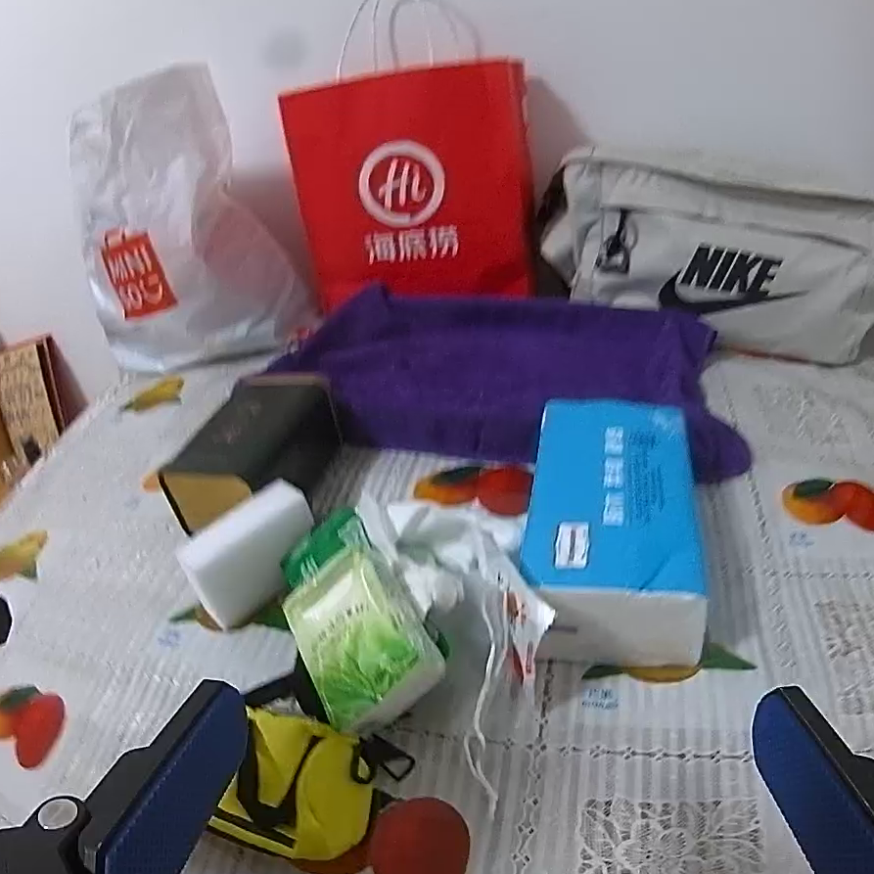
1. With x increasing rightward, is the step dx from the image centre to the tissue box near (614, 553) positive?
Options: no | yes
yes
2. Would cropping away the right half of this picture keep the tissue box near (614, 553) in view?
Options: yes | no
no
